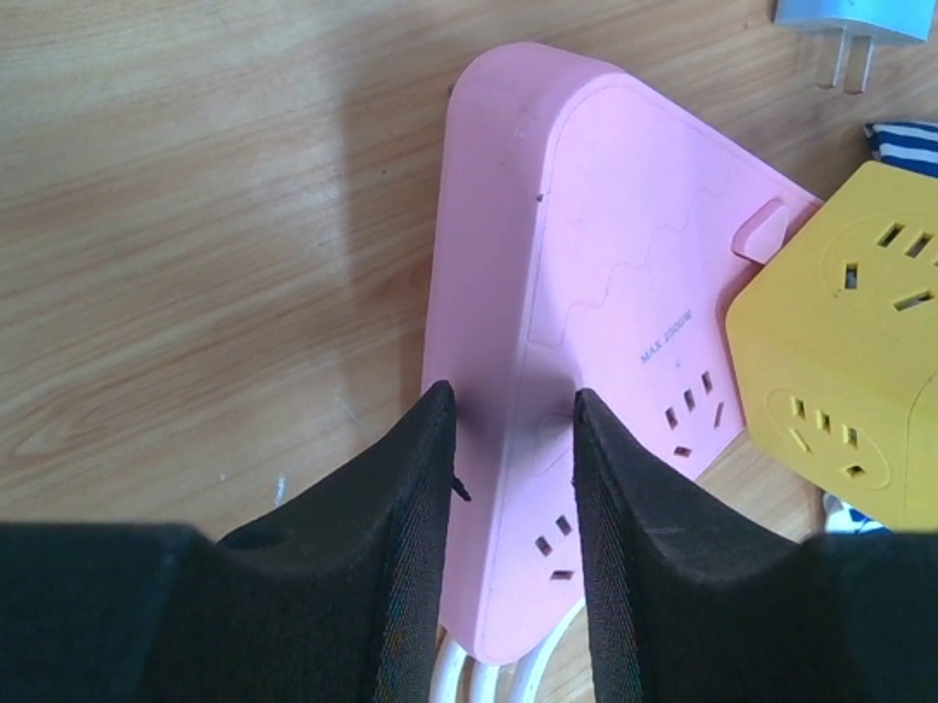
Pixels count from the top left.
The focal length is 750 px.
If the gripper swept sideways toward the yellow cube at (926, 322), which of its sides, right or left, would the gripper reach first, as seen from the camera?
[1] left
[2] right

[1]

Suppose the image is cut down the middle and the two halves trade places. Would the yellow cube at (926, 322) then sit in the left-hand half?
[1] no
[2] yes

[2]

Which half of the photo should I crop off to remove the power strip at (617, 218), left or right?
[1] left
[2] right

[2]

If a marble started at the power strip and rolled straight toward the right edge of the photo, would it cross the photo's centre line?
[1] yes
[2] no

[2]

